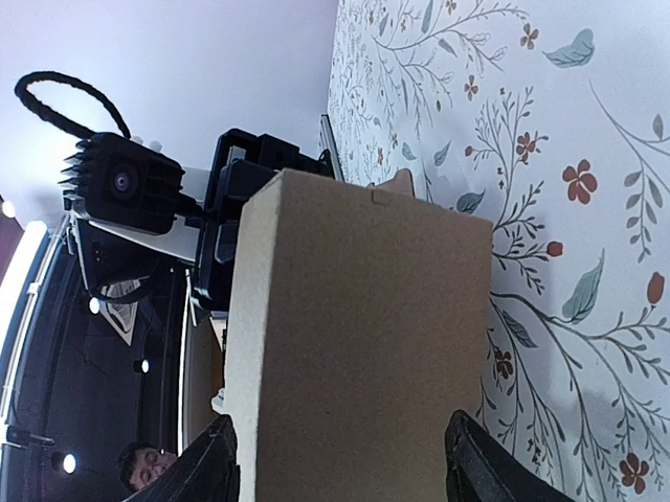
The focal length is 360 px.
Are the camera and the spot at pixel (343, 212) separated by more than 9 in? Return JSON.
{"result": false}
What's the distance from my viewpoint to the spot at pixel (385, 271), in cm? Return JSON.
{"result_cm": 11.8}
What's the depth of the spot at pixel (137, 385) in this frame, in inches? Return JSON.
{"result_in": 145.2}
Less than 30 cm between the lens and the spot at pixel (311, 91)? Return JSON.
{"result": false}
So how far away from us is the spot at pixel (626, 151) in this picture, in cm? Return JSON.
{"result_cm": 8.4}
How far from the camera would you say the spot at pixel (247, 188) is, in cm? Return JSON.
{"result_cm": 16.4}
